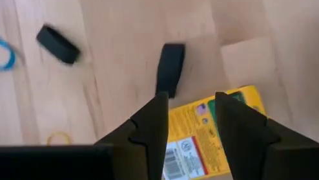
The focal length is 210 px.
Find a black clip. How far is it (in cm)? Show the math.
Location: (170, 68)
Edges: (158, 66), (181, 71)
Apparent span = √((181 − 158)² + (71 − 66)²) = 24 px
True span ≈ 2.2 cm
Distance = focal length × true span ÷ apparent span = 210 × 2.2 ÷ 24 = 19.3 cm
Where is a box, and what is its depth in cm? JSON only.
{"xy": [203, 138], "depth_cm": 19.5}
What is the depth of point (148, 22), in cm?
21.9
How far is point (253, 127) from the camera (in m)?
0.069
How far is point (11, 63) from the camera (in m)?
0.266
